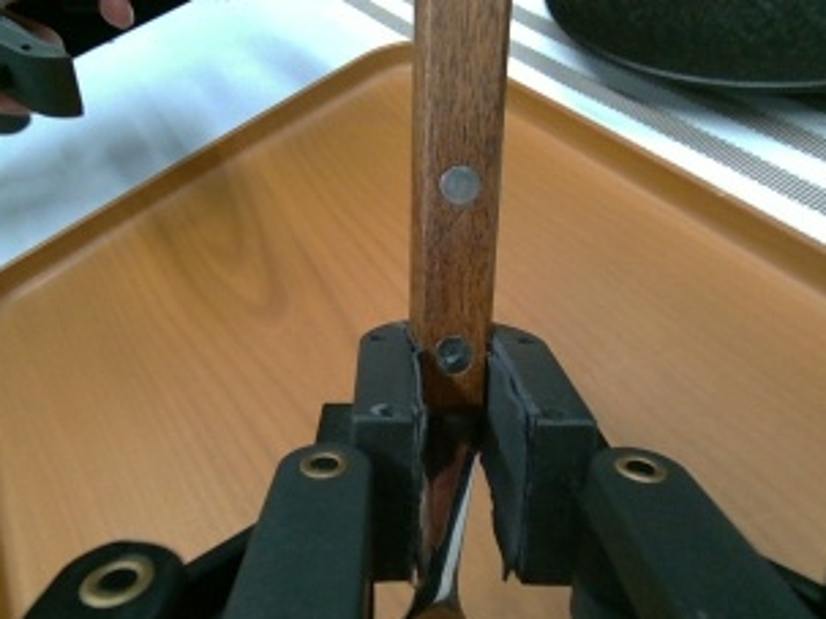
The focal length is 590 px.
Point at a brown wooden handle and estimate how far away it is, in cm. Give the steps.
Pixel: (442, 143)
Edge pixels: (414, 203), (498, 205)
Span in pixels = sqrt((498 - 414)^2 + (205 - 203)^2) = 84 px
Physical span: about 1.1 cm
Depth = focal length * physical span / span in pixels = 590 * 1.1 / 84 = 7.7 cm
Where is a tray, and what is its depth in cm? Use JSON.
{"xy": [151, 350], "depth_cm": 23.4}
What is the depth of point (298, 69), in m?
0.342
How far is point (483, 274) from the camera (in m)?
0.082
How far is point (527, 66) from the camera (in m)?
0.288
